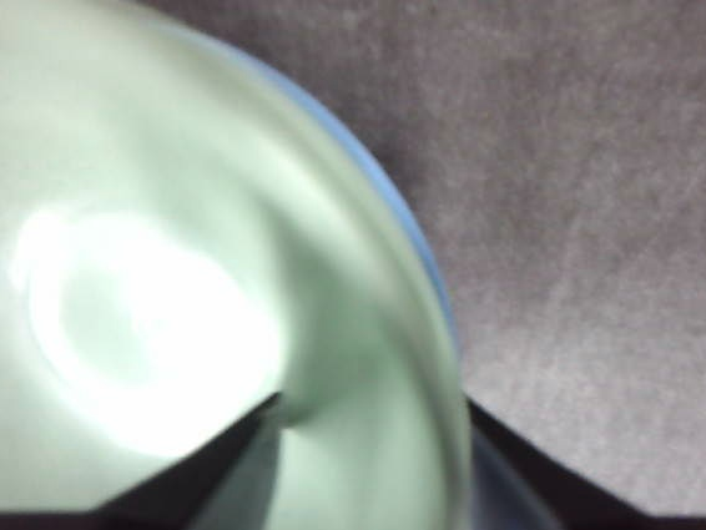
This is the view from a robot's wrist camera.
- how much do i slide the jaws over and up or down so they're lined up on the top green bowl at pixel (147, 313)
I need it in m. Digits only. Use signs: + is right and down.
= (-0.059, -0.013)
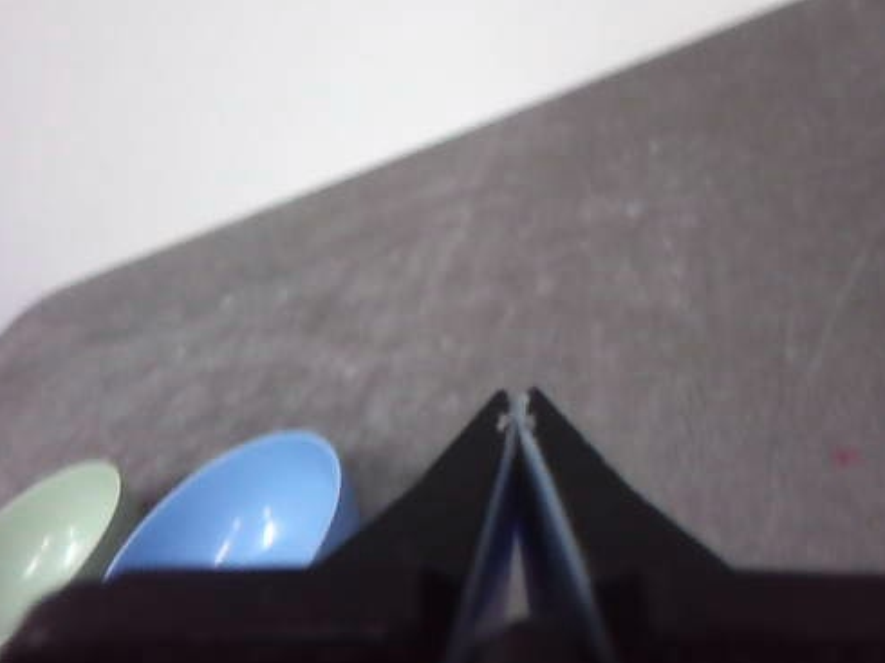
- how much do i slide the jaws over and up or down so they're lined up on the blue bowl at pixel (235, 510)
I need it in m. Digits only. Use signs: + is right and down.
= (-0.152, 0.217)
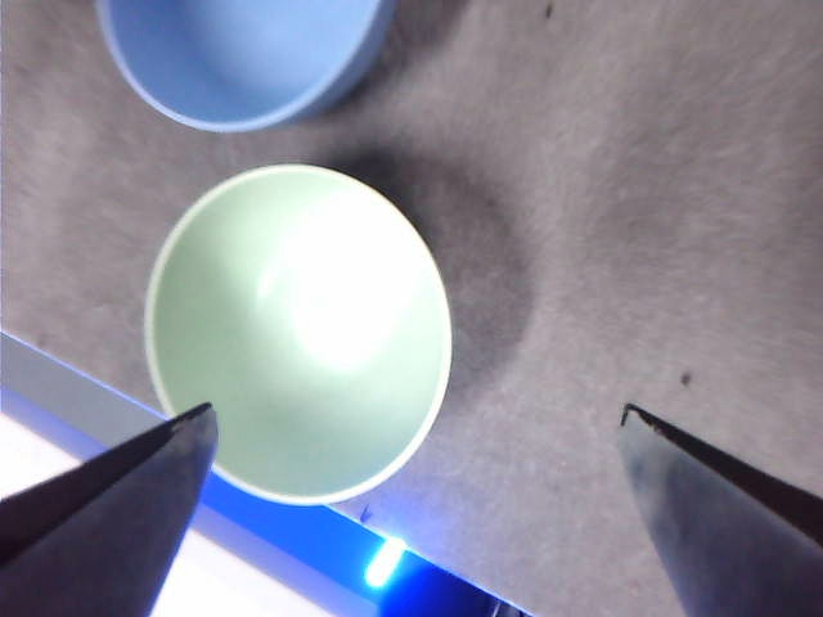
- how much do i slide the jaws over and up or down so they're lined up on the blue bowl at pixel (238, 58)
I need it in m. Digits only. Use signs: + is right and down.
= (-0.090, -0.083)
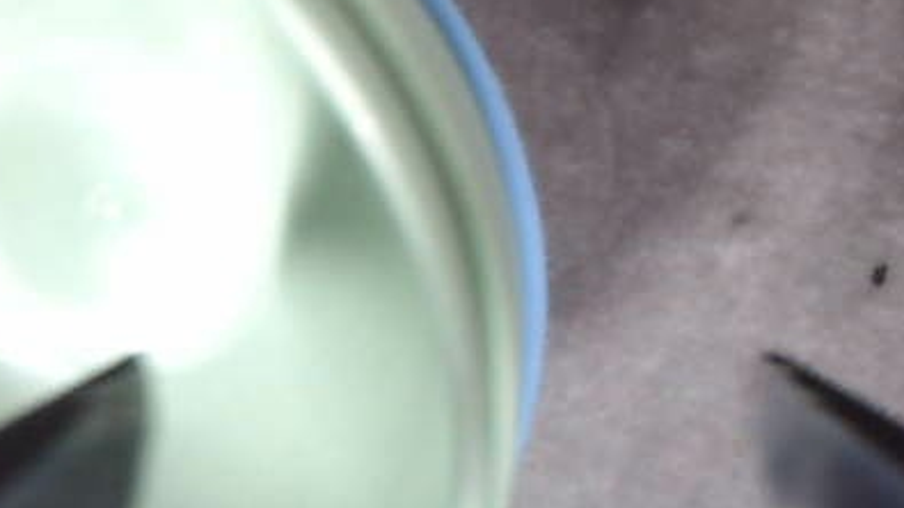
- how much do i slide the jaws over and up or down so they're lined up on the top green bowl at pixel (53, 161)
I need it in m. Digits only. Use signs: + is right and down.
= (-0.066, -0.014)
